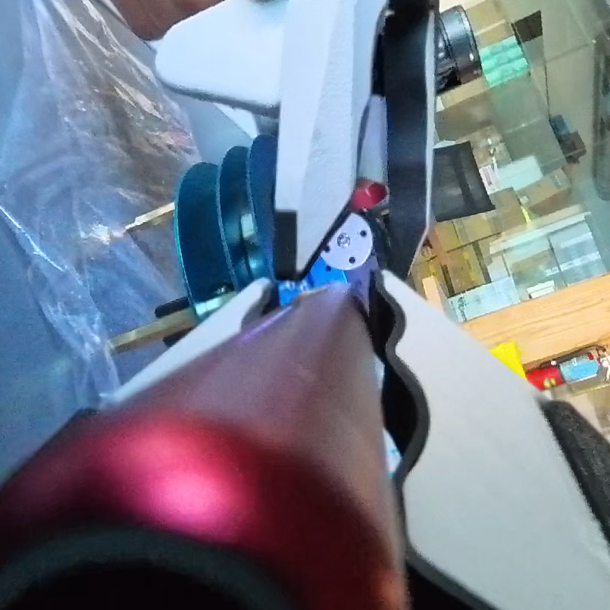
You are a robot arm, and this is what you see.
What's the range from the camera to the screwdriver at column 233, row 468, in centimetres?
5 cm
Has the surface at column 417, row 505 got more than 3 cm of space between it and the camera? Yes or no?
yes
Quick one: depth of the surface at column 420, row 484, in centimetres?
8 cm
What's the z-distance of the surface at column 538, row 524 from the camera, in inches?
3 in
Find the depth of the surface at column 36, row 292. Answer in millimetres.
199 mm
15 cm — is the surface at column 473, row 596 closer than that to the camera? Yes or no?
yes
